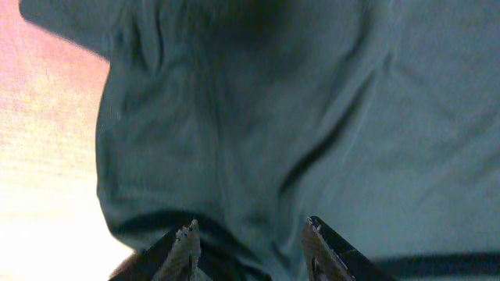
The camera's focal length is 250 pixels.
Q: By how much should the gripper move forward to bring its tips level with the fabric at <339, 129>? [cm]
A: Still 12.4 cm.
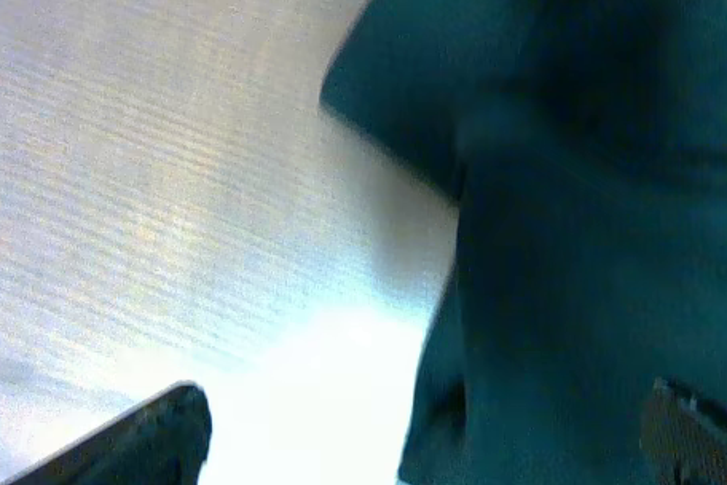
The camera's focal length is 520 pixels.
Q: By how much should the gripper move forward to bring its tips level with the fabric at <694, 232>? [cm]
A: Still 10.7 cm.
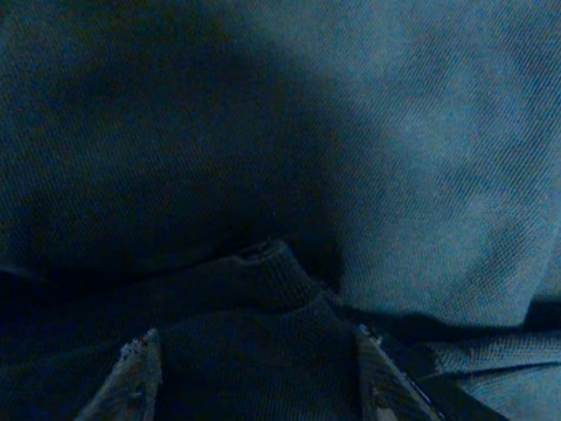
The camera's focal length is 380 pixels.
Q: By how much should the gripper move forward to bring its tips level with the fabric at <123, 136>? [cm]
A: Still 2.4 cm.
